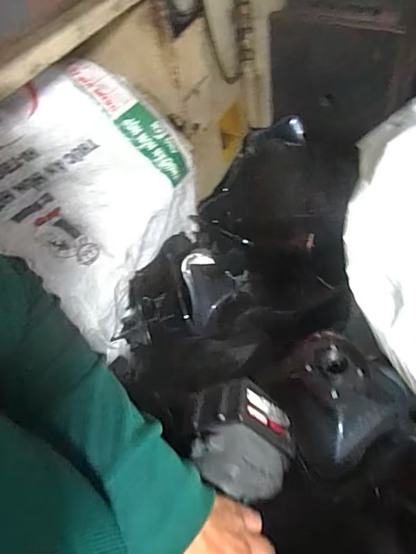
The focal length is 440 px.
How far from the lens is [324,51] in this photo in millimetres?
1161

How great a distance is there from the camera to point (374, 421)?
2.045 ft

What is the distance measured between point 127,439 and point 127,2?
694 millimetres

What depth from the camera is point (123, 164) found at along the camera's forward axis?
3.092 ft

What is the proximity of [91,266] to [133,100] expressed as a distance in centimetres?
39.6

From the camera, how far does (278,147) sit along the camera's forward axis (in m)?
1.25

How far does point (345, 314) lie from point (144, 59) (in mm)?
671

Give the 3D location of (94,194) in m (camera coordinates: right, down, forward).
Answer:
(-0.222, -0.169, 0.891)

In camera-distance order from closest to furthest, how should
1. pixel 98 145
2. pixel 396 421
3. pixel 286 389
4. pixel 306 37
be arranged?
pixel 396 421
pixel 286 389
pixel 98 145
pixel 306 37

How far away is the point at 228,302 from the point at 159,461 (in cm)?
57.7

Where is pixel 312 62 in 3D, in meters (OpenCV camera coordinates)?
(0.307, -0.635, 1.193)

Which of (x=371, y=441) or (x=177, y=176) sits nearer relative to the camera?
(x=371, y=441)

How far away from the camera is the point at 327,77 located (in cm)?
120.4

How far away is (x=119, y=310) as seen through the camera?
94.6 cm

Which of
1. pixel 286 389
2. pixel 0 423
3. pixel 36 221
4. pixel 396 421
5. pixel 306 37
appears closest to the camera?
pixel 0 423

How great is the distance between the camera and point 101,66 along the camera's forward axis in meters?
0.95

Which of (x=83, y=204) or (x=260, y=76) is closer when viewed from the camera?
(x=83, y=204)

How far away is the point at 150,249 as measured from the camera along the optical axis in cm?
100.9

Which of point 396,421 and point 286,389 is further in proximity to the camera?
point 286,389

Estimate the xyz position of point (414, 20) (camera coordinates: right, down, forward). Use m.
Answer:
(0.649, -0.813, 1.218)

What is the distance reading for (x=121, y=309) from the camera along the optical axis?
3.143 feet

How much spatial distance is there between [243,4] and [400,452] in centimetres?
105.5

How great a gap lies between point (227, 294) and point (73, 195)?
1.186 ft
